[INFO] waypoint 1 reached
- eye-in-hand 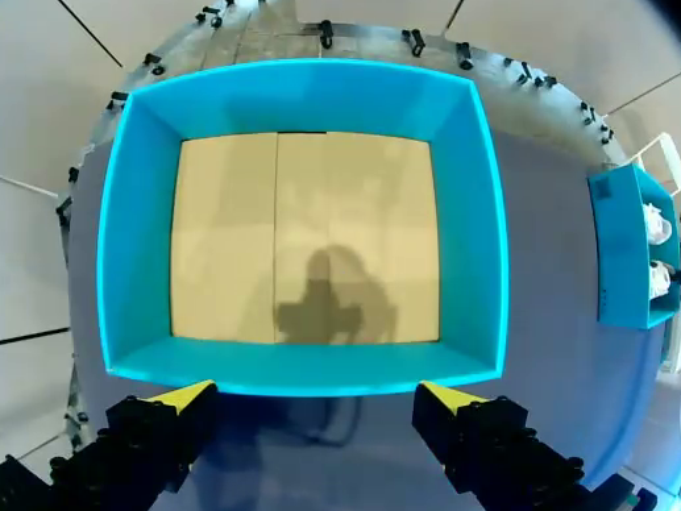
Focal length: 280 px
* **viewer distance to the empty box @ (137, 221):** 25 centimeters
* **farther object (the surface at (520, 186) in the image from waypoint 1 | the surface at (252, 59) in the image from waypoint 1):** The surface at (252, 59) in the image from waypoint 1
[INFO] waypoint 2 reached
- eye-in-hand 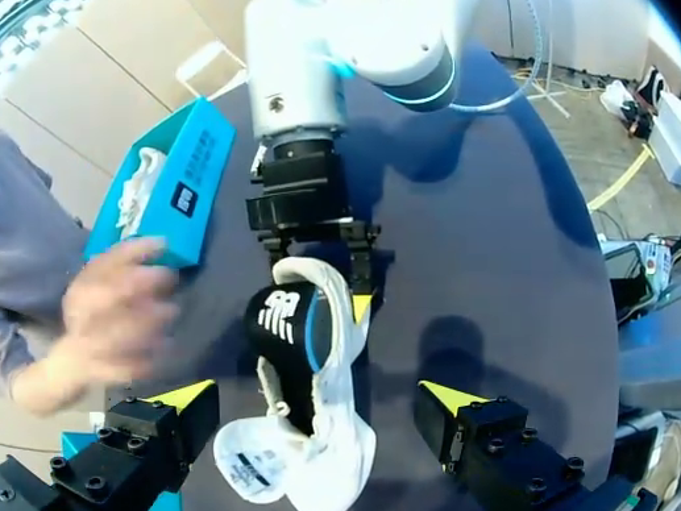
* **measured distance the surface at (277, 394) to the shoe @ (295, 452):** 6 centimeters
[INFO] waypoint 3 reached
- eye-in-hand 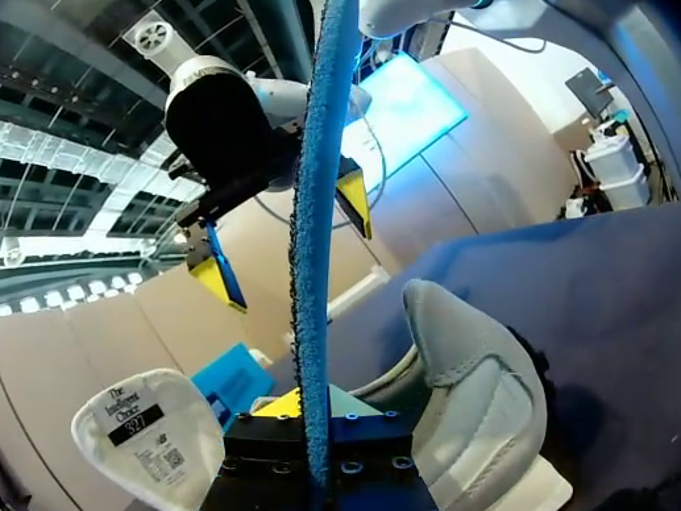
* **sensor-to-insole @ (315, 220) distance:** 6 centimeters
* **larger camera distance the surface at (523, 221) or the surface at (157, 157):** The surface at (157, 157)
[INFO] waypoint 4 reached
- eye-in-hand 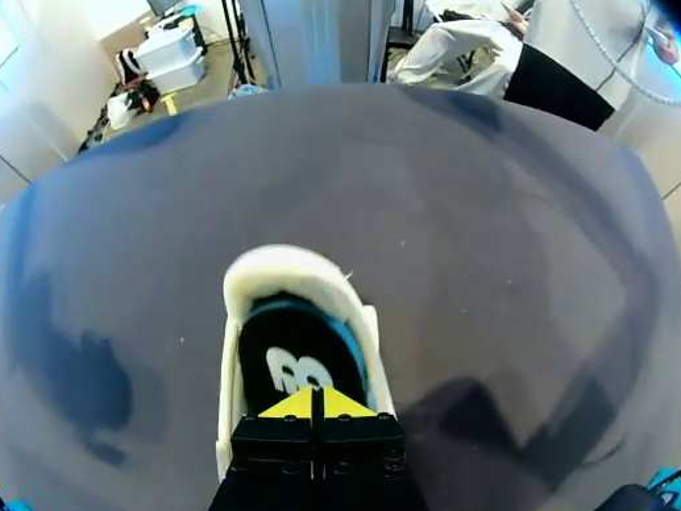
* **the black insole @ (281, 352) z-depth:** 10 centimeters
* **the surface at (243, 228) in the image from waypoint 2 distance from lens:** 46 centimeters
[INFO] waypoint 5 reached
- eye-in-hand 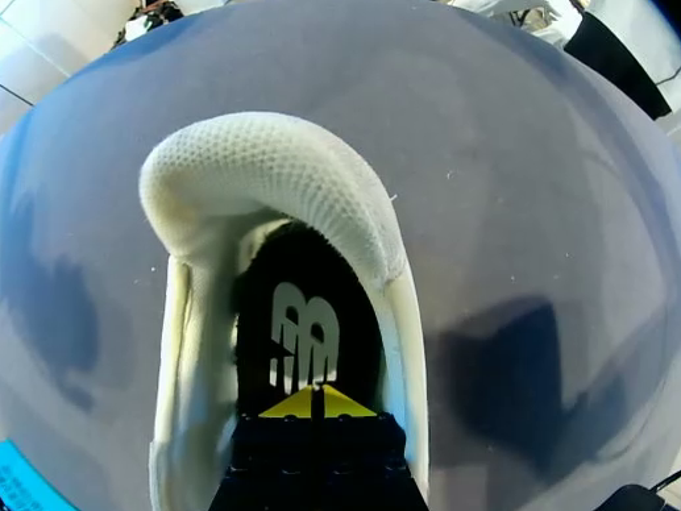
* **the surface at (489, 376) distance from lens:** 14 centimeters
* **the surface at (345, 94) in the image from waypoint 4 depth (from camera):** 31 centimeters
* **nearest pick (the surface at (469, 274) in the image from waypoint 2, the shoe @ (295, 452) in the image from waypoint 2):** The shoe @ (295, 452) in the image from waypoint 2
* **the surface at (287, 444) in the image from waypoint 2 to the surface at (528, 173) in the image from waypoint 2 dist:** 45 centimeters
